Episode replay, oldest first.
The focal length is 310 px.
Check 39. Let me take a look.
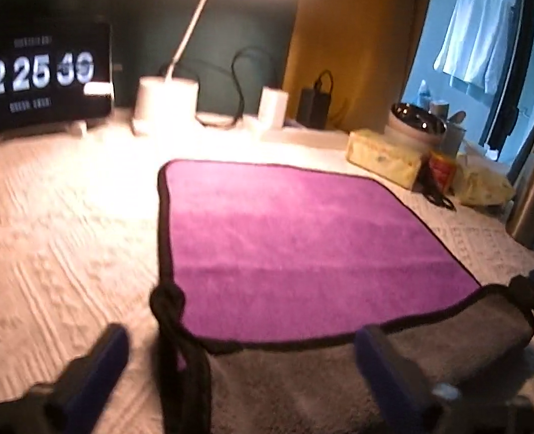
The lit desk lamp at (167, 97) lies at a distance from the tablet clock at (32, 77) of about 208 mm.
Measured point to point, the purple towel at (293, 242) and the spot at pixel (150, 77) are 357 mm apart.
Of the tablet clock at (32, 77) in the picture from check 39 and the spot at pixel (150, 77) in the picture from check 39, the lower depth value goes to the tablet clock at (32, 77) in the picture from check 39.
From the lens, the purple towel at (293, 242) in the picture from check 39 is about 246 mm away.
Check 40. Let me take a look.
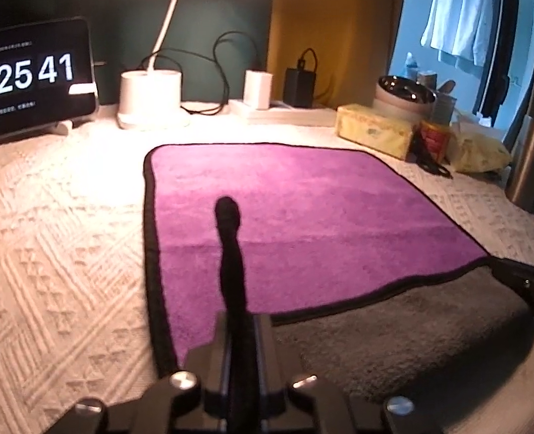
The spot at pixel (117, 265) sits 168 mm from the camera.
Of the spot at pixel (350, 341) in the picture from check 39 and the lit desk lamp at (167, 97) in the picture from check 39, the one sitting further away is the lit desk lamp at (167, 97) in the picture from check 39.
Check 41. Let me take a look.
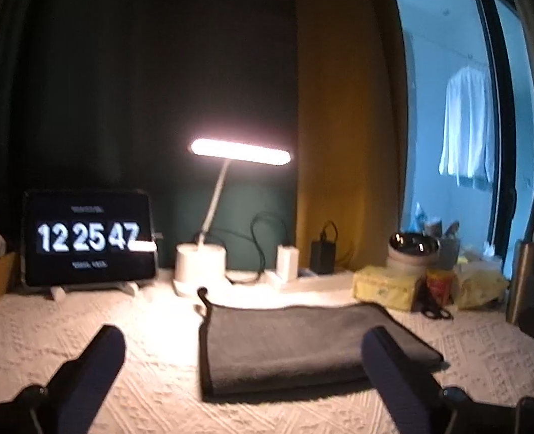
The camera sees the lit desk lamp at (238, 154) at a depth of 461 mm.
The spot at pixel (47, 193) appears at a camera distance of 456 mm.
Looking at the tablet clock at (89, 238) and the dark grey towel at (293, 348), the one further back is the tablet clock.
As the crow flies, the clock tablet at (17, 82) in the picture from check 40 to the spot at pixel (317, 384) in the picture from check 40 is 482 mm.
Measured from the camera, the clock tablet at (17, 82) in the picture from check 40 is 293 mm away.
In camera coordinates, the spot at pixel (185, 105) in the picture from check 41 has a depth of 563 mm.
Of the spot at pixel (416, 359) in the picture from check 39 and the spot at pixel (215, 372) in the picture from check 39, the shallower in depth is the spot at pixel (215, 372) in the picture from check 39.
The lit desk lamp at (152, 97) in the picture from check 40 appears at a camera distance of 401 mm.
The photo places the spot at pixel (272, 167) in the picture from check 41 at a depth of 620 mm.
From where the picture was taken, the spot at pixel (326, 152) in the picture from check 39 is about 501 mm away.
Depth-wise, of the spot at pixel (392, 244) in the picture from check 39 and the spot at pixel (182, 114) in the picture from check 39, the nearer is the spot at pixel (392, 244) in the picture from check 39.
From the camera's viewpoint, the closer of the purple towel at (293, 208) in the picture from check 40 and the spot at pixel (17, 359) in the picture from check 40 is the spot at pixel (17, 359) in the picture from check 40.
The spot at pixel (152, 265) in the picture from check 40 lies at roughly 169 mm from the camera.
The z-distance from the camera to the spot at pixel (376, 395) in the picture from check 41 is 269 mm.
